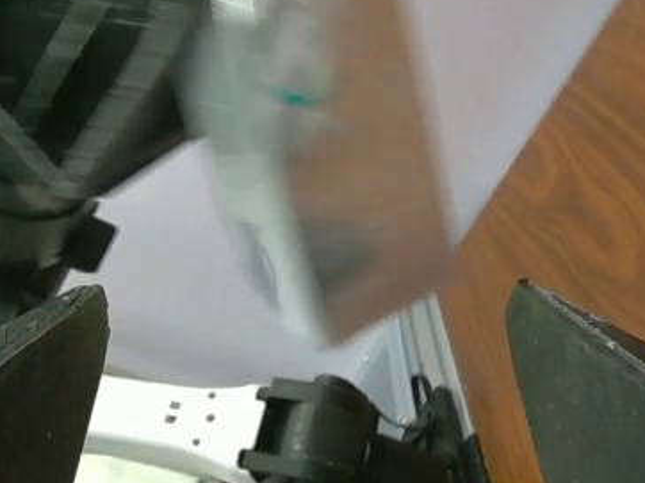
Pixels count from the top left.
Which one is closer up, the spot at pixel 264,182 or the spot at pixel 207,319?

The spot at pixel 264,182

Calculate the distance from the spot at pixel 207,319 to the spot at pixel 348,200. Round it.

Approx. 25 in

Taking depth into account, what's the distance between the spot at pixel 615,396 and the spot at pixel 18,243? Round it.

Approx. 10 in

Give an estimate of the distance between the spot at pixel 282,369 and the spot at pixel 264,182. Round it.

Approx. 27 in

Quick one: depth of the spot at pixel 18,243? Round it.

Approx. 11 in

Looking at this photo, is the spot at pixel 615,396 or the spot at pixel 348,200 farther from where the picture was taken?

The spot at pixel 348,200

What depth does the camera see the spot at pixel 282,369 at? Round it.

Approx. 32 in

